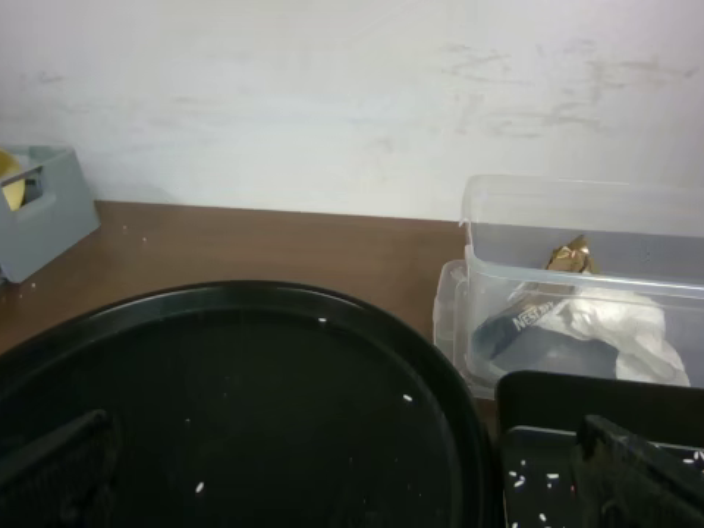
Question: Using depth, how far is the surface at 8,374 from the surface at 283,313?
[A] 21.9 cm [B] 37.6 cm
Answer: [A]

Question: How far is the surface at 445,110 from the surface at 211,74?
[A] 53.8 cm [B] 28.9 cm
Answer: [B]

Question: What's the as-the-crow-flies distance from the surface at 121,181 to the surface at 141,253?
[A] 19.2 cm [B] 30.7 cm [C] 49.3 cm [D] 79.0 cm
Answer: [A]

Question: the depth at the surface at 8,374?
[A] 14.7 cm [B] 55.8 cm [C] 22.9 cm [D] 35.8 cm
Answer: [D]

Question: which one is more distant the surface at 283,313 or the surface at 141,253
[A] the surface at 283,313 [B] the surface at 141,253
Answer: [B]

